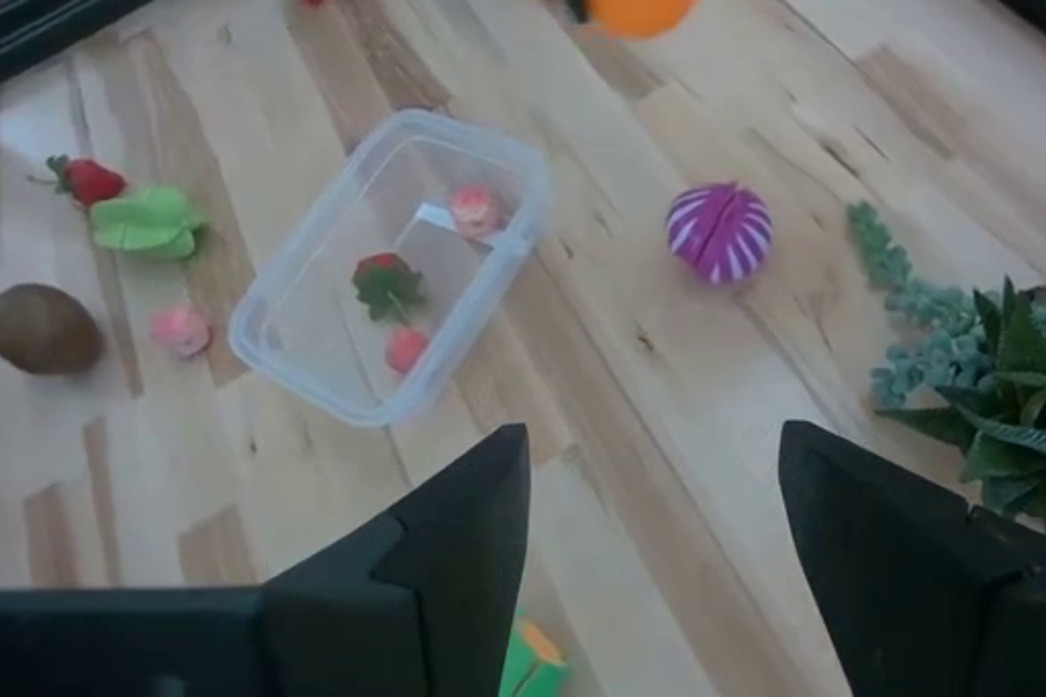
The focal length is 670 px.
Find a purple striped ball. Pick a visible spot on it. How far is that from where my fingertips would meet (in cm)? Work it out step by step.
Where the fingertips would meet: pixel (658, 446), depth ≈ 10.9 cm
Purple striped ball: pixel (720, 217), depth ≈ 33.3 cm
Ahead = object depth - fingertip depth = 33.3 - 10.9 = 22.4 cm
Right of the fingertips ≈ 5.3 cm
Down from the fingertips ≈ -7.6 cm
Distance = √(ahead² + right² + down²) = √(22.4² + 5.3² + (-7.6)²) = 24.2 cm
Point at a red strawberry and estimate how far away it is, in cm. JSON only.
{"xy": [88, 182], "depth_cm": 46.5}
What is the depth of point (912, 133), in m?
0.382
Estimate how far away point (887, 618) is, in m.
0.074
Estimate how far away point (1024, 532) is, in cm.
6.8
